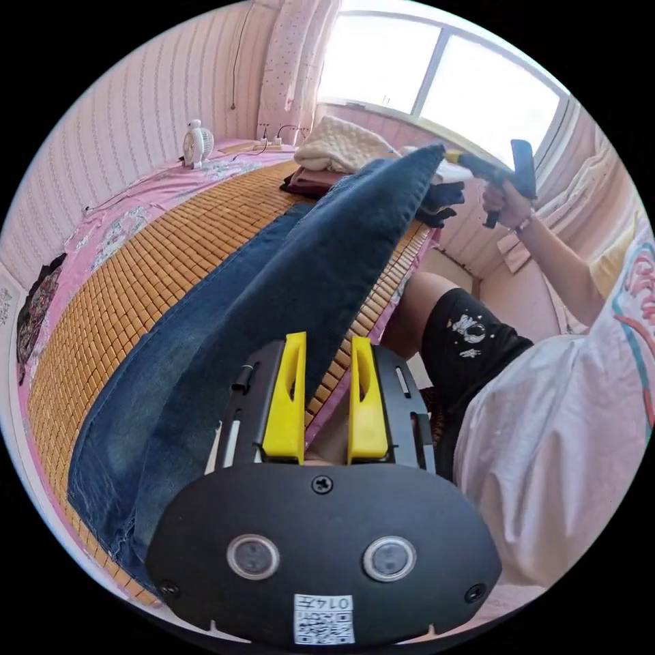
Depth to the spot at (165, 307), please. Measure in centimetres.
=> approx. 30.6 cm
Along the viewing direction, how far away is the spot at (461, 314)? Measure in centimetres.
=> approx. 32.3 cm
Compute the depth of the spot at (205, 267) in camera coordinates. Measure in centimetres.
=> approx. 36.8 cm
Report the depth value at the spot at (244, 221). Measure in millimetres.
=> approx. 452 mm
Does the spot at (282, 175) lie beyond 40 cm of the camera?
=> yep
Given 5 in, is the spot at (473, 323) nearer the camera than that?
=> nope
